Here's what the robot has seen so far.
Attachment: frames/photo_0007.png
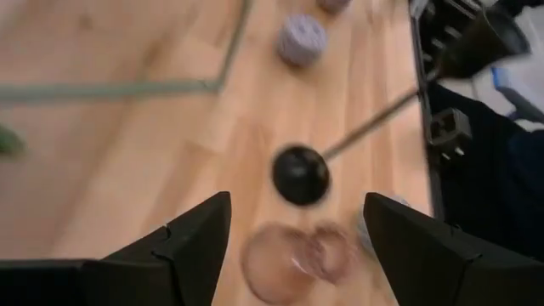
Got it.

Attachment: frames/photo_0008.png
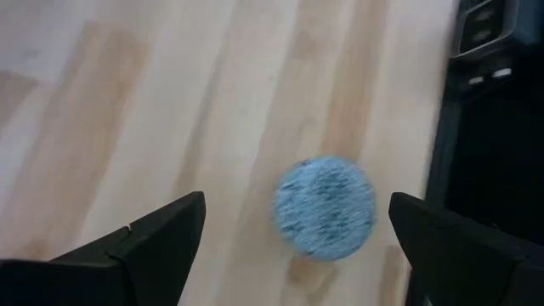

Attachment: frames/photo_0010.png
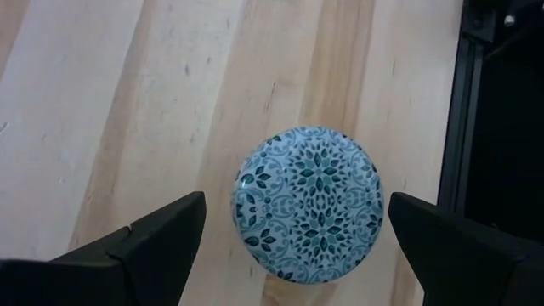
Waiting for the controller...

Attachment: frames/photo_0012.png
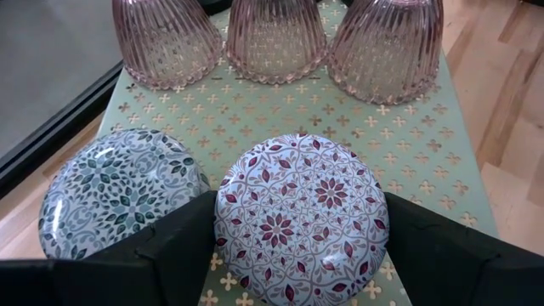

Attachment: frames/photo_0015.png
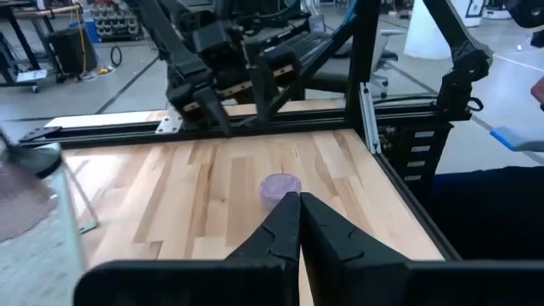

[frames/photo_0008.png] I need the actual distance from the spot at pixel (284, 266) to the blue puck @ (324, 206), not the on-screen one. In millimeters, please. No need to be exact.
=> About 61 millimeters
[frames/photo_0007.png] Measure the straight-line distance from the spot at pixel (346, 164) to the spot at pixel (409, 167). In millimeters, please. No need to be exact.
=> About 81 millimeters
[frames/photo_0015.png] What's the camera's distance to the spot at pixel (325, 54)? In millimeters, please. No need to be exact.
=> About 535 millimeters
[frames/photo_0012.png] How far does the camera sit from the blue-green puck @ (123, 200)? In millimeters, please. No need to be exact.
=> About 95 millimeters
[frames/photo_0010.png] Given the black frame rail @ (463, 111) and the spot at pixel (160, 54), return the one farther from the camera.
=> The black frame rail @ (463, 111)
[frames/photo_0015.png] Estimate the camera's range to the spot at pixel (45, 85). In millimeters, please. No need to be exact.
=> About 3534 millimeters
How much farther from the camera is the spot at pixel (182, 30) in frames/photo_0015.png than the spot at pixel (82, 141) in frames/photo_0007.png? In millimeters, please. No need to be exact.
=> 248 millimeters
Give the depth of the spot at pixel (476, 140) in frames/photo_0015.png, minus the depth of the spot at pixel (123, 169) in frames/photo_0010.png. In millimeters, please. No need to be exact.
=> 1934 millimeters
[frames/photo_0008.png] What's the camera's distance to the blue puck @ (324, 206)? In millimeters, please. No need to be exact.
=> About 156 millimeters
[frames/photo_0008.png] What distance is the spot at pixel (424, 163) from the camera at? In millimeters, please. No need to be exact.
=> About 224 millimeters
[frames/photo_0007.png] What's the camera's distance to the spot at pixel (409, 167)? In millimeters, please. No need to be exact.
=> About 298 millimeters
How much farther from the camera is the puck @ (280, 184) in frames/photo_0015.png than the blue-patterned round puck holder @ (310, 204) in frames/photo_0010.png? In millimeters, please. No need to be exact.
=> 308 millimeters
